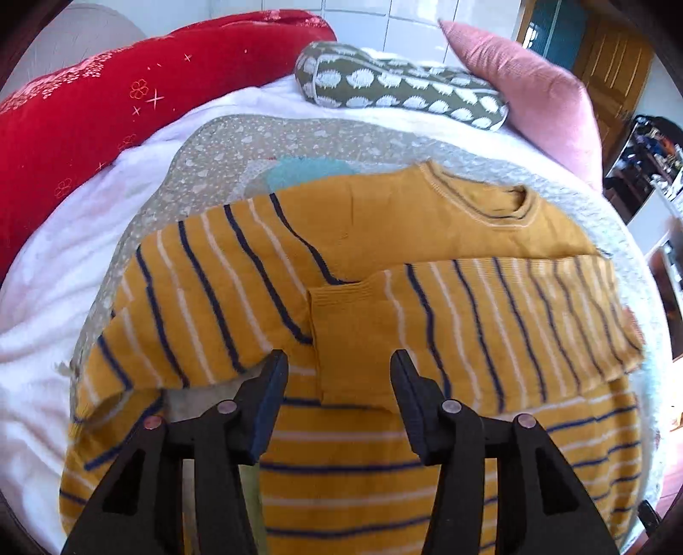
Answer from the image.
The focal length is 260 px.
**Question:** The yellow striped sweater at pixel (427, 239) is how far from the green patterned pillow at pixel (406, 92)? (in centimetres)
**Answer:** Approximately 32.3 cm

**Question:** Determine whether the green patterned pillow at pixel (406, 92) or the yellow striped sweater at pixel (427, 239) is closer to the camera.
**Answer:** The yellow striped sweater

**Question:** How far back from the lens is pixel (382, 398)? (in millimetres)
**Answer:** Approximately 149 mm

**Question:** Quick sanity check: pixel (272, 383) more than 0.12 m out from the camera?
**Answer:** No

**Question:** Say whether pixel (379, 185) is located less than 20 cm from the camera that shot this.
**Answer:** No

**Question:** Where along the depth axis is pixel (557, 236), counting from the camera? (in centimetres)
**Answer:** Approximately 23.4 cm

